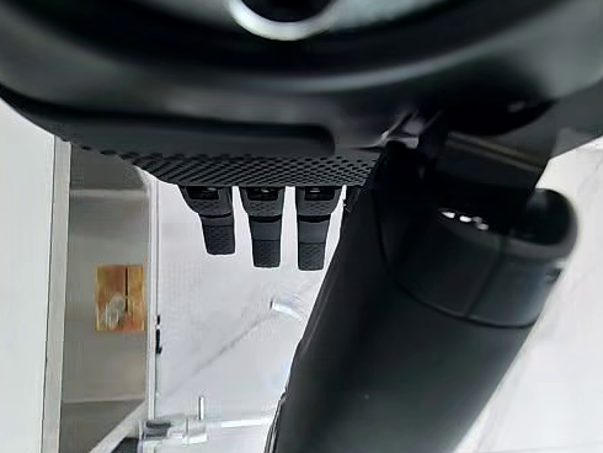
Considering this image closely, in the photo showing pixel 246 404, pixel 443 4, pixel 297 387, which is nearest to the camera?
pixel 443 4

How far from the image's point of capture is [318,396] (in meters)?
0.065

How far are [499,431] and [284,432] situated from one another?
868mm

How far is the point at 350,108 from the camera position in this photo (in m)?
0.056

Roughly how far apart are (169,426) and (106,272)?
262 mm

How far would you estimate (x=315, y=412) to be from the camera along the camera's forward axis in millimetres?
66

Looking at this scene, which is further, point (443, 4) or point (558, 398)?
point (558, 398)

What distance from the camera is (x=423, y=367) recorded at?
0.183 ft

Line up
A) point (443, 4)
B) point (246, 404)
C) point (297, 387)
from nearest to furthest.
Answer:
point (443, 4) < point (297, 387) < point (246, 404)

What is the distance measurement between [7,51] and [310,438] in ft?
0.255

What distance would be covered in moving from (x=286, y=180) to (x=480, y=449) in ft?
2.829

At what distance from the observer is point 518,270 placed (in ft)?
0.160

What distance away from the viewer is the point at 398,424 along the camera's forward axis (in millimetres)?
61

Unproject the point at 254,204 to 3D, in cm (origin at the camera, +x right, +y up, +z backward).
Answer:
(-1.9, 0.8, -14.5)

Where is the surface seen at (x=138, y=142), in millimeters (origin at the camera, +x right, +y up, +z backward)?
(-28, 14, -64)

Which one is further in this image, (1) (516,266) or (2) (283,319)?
(2) (283,319)

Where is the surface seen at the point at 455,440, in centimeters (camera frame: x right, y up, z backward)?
(2.8, -3.8, -6.4)

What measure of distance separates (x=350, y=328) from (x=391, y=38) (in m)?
0.041

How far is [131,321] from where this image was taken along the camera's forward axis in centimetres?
58.9

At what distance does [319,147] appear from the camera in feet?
0.208

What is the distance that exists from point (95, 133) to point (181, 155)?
0.050 feet

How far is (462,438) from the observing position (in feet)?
0.213

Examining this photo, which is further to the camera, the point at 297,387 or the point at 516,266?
the point at 297,387
